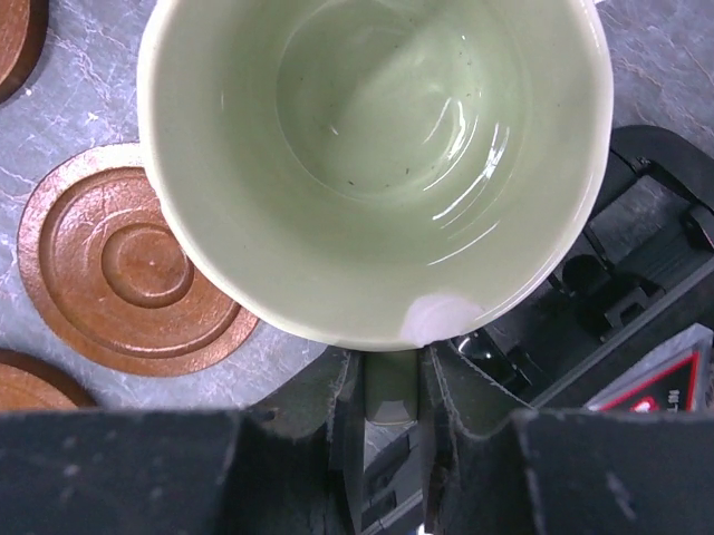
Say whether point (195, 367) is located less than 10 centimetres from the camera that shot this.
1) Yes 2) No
2
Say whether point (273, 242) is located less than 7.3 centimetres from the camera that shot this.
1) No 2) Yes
1
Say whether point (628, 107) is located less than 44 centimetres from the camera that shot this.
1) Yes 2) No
1
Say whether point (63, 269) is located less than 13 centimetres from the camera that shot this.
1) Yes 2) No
2
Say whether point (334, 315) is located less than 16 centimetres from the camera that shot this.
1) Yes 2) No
1
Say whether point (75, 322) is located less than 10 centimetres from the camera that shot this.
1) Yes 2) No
2
